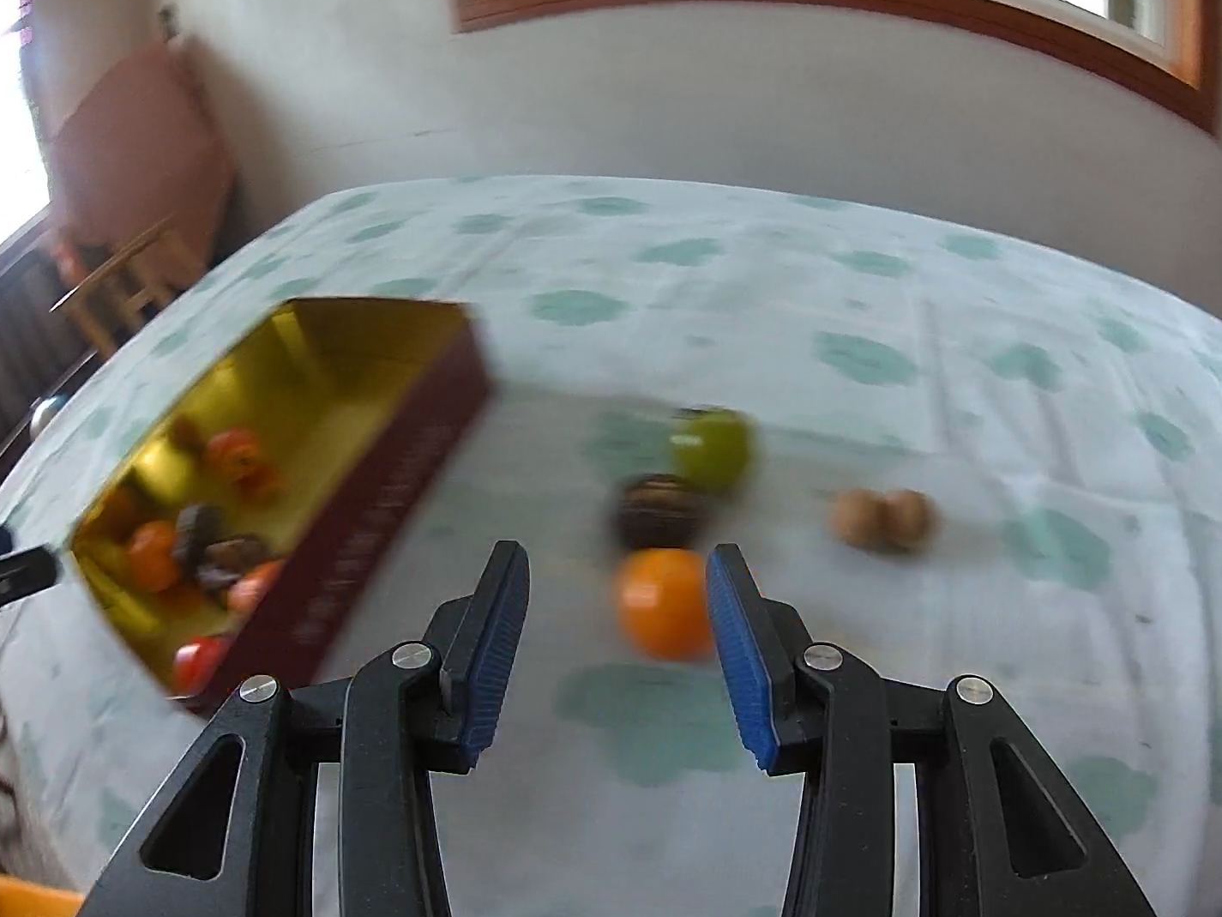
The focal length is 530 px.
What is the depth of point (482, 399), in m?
0.271
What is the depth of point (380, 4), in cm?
90.7
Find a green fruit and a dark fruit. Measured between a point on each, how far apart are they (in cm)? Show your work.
Green fruit: at (711, 449), depth ≈ 20.8 cm
Dark fruit: at (659, 511), depth ≈ 19.7 cm
Gap in the image plane ≈ 3.1 cm
Depth gap = 20.8 - 19.7 = 1.1 cm
Straight-line distance = sqrt(gap in the image plane^2 + depth gap^2) = sqrt(3.1^2 + 1.1^2) = 3.3 cm
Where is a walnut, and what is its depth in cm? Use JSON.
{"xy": [873, 519], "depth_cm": 18.5}
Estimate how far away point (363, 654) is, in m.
0.178
